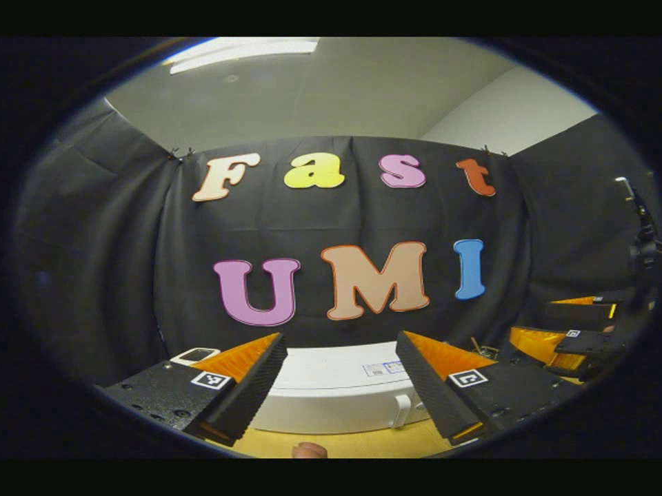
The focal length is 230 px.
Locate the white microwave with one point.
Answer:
(338,389)

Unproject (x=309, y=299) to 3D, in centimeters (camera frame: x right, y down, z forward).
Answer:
(-6.8, 18.1, 66.6)

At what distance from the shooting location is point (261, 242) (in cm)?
68.1

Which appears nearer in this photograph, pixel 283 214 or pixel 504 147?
pixel 283 214

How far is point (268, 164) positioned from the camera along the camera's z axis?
726 mm

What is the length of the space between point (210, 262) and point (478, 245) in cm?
94.8

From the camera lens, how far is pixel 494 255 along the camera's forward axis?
675 millimetres

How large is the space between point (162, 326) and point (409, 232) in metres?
0.974

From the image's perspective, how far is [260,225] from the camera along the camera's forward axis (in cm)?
68.7

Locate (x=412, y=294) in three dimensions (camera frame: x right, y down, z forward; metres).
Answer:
(0.274, 0.177, 0.688)

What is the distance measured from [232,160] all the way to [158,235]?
42.6 cm

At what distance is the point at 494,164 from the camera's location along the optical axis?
2.531 ft

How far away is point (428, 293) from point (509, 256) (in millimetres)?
374

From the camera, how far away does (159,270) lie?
0.614 metres

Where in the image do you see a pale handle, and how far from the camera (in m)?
(403, 410), 0.265 m

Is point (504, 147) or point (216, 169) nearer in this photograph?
point (216, 169)

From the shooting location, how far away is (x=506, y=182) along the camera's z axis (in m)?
0.732

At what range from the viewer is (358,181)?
74.3 cm
